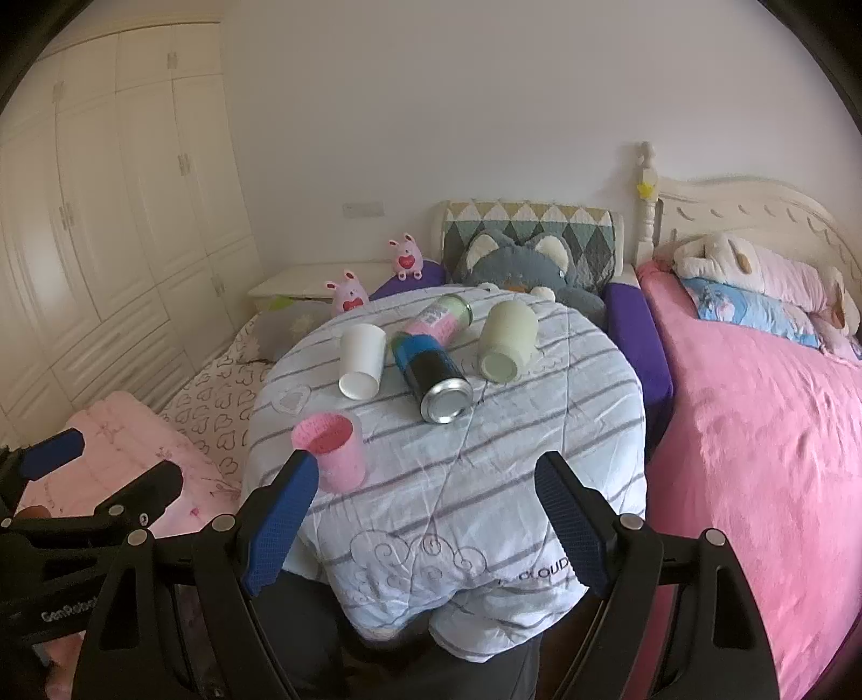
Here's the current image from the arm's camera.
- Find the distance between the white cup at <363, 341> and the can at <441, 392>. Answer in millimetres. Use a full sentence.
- A straight line from the white cup at <363, 341> to the can at <441, 392> would be 144 millimeters long.
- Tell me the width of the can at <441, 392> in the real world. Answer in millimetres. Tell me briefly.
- The can at <441, 392> measures 60 millimeters across.
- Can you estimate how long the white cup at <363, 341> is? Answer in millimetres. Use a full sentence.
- Judging from the image, the white cup at <363, 341> is about 107 millimeters long.
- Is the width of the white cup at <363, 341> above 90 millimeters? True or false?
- false
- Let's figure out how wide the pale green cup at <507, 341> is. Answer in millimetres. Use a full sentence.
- Side to side, the width of the pale green cup at <507, 341> is about 71 millimeters.
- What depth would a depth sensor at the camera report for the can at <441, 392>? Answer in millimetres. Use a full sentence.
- The photo places the can at <441, 392> at a depth of 360 millimeters.
